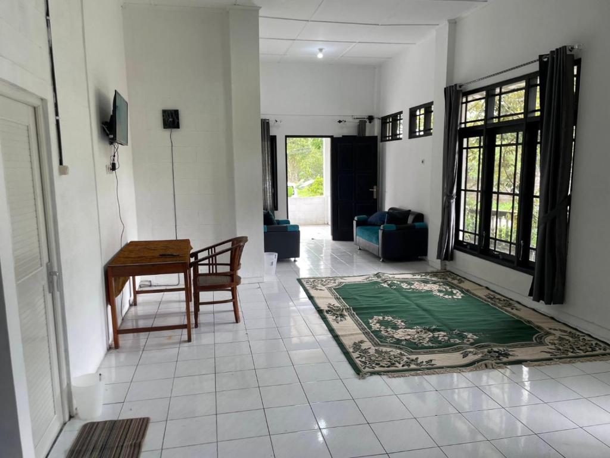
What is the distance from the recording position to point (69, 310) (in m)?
2.61

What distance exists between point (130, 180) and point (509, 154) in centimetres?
427

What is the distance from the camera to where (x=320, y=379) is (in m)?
3.02

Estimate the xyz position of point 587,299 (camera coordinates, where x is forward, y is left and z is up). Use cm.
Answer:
(372, -243, -60)

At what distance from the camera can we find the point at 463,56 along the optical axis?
5441 millimetres

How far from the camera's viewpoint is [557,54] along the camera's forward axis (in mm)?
3721

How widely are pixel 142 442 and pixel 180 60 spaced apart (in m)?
4.27

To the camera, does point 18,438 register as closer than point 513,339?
Yes

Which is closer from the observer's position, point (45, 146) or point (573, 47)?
point (45, 146)

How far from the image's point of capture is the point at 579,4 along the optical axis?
3.71 m

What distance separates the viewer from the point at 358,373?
10.2 ft

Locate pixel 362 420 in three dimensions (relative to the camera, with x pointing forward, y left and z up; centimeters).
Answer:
(254, -34, -112)

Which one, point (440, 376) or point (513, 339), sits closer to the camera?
point (440, 376)

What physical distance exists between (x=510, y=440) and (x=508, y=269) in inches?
106

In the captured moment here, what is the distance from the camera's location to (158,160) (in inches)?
206

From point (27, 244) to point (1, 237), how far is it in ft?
1.44

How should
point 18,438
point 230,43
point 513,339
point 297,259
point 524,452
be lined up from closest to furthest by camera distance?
point 18,438
point 524,452
point 513,339
point 230,43
point 297,259

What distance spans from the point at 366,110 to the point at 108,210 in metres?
6.10

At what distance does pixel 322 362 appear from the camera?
329 centimetres

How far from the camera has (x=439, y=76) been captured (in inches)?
229

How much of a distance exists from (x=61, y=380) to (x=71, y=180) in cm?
122

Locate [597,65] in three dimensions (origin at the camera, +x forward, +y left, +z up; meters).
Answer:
(3.54, -2.40, 1.34)

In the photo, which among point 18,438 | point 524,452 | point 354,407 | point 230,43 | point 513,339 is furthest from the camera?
point 230,43
